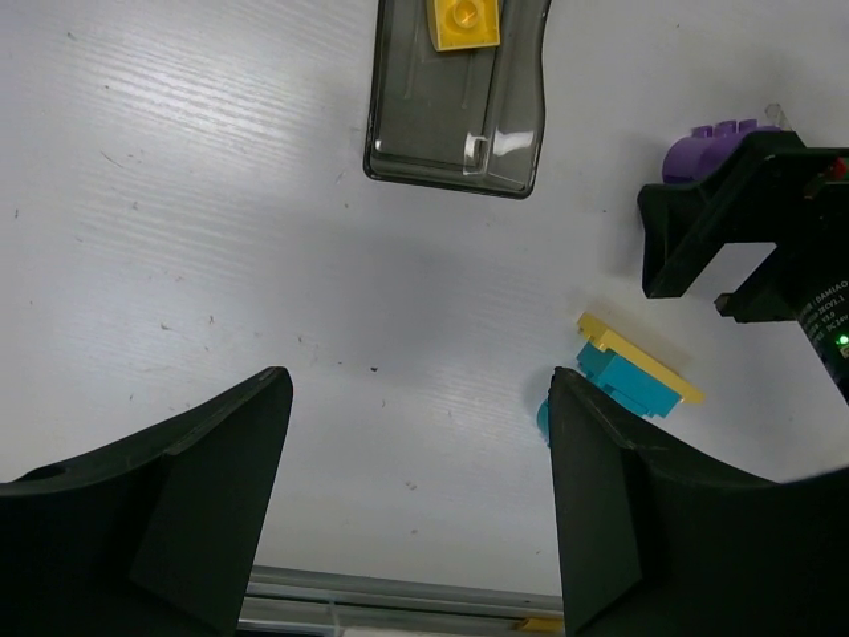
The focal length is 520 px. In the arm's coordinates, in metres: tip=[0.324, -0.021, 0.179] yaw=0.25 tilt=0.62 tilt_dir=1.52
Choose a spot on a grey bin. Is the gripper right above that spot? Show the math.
Grey bin: pixel (398, 147)
Going straight down, the gripper lands at: (357, 269)
Offset right in the picture ≈ 0.025 m
Offset up in the picture ≈ 0.068 m
Picture right, in the arm's axes = (cos(yaw), sin(yaw)) = (cos(0.25), sin(0.25)) = (0.969, 0.247)
Picture up, in the arm's axes = (-sin(yaw), cos(yaw)) = (-0.247, 0.969)
Move = offset right × picture right + offset up × picture up = 0.025 × (0.969, 0.247) + 0.068 × (-0.247, 0.969) = (0.007, 0.072) m
Target = tip + move = (0.324, -0.021) + (0.007, 0.072) = (0.331, 0.051) m
Distance to move = √(0.007² + 0.072²) = 0.072 m
Lined up (within 0.02 m)? 0.072 ≥ 0.02, so no
